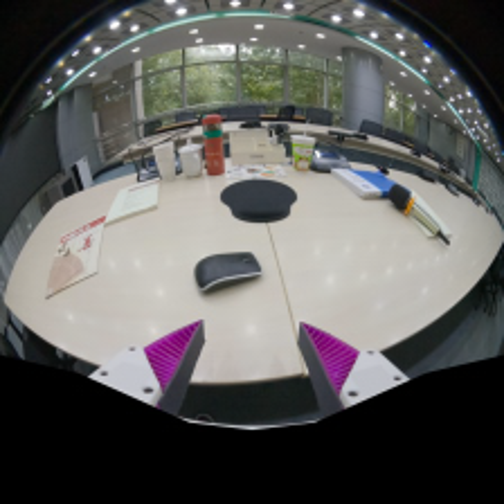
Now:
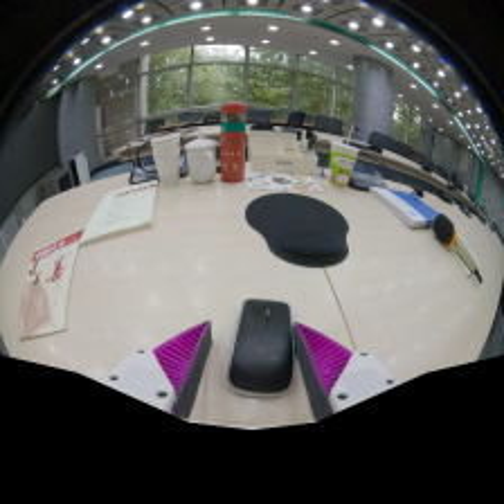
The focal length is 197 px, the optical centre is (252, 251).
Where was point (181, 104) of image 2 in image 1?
[177, 103]
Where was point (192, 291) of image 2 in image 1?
[182, 239]
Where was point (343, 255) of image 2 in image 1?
[284, 215]
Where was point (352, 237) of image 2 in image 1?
[299, 206]
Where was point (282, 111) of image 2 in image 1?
[275, 105]
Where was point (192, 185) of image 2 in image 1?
[186, 179]
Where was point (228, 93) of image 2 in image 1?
[223, 89]
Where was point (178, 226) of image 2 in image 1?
[175, 206]
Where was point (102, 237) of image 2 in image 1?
[122, 218]
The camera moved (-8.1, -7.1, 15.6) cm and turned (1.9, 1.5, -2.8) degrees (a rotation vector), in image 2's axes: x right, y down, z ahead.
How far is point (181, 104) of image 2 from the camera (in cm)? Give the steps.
Match in image 1: (177, 103)
Lens distortion: too large to triangulate
Estimated depth ≈ 364.2 cm
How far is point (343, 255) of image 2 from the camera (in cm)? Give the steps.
Match in image 1: (284, 215)
Lens distortion: too large to triangulate
Estimated depth ≈ 29.7 cm
